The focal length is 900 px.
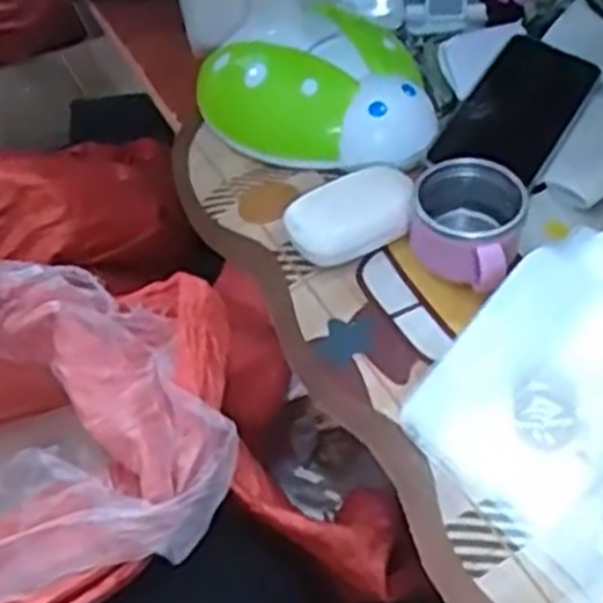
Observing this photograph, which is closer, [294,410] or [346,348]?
[346,348]

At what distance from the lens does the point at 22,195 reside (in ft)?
2.540

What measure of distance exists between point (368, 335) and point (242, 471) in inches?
5.25

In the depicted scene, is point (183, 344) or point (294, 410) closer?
point (183, 344)

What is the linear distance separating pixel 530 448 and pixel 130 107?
116.7 centimetres

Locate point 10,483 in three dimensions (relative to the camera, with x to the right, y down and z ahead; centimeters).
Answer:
(-17.8, 11.2, 56.1)

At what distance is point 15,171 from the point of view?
0.783 metres

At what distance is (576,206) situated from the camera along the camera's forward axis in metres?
0.584

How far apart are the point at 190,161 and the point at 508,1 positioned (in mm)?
293

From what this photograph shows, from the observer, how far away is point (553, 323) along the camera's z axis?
19.27 inches

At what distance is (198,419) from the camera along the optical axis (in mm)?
562

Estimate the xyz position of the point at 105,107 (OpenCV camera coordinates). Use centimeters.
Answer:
(-31.4, -31.3, 147.3)

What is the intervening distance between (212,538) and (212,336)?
0.426 ft

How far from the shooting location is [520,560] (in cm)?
44.1

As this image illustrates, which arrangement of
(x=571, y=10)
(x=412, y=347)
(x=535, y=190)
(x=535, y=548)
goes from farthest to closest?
1. (x=571, y=10)
2. (x=535, y=190)
3. (x=412, y=347)
4. (x=535, y=548)

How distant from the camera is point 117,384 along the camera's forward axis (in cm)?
58.2

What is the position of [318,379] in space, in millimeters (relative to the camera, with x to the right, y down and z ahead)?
(10, 46, 529)

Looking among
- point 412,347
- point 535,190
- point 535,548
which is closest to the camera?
point 535,548

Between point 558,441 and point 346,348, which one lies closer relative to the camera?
point 558,441

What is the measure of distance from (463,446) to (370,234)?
159mm

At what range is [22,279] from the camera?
613 millimetres

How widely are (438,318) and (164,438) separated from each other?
0.189m

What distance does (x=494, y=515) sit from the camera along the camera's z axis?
457 mm
